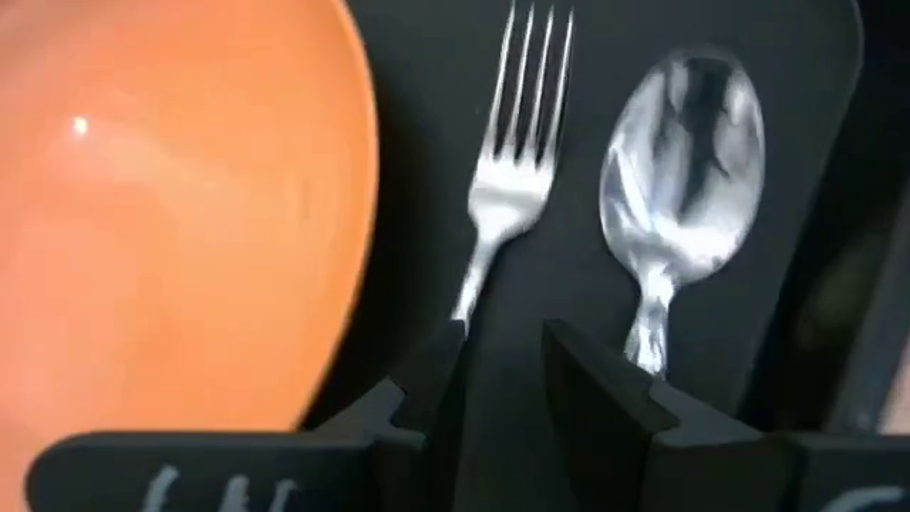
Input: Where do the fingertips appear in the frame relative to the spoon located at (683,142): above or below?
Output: below
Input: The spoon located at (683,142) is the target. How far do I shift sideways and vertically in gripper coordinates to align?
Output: 5.7 cm right / 4.0 cm up
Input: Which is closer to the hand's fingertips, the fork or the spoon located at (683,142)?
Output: the fork
